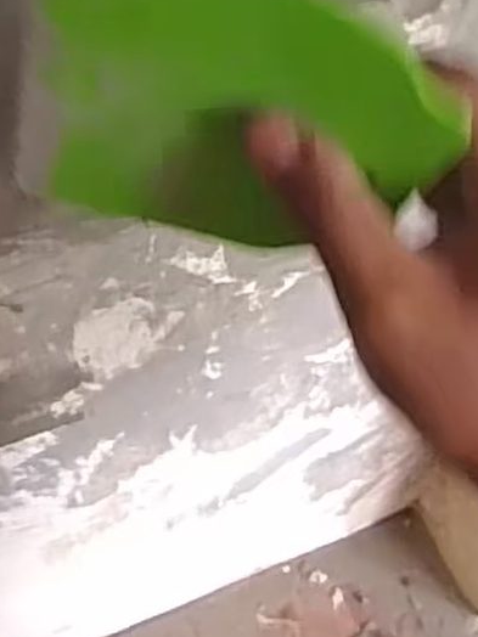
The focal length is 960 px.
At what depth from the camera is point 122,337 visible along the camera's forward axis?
19.90 inches

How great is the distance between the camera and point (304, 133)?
0.239 meters

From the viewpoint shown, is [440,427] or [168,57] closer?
[168,57]

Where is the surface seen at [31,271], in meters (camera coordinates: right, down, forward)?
(-0.092, -0.021, 0.421)

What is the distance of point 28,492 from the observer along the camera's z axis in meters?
0.632

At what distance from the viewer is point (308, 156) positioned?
9.45 inches

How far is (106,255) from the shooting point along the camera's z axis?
0.437m

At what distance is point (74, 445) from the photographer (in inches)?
23.58

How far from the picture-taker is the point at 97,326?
0.488m

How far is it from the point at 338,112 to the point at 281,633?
0.938m

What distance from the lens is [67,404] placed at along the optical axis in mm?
545

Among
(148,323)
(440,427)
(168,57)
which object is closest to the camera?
(168,57)

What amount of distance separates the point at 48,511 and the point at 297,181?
48.2cm

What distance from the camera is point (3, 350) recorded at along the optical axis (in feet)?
1.530

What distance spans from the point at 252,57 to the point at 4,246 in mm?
200

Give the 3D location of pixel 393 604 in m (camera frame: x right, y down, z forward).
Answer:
(0.179, 0.333, 1.112)

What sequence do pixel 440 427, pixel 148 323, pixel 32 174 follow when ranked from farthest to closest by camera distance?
pixel 148 323, pixel 32 174, pixel 440 427

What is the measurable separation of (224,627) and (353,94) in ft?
3.093

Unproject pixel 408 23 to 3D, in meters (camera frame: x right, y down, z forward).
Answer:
(0.067, -0.117, 0.385)

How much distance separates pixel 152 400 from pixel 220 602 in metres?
0.573

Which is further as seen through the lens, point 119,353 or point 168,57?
point 119,353

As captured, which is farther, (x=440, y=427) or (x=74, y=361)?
(x=74, y=361)
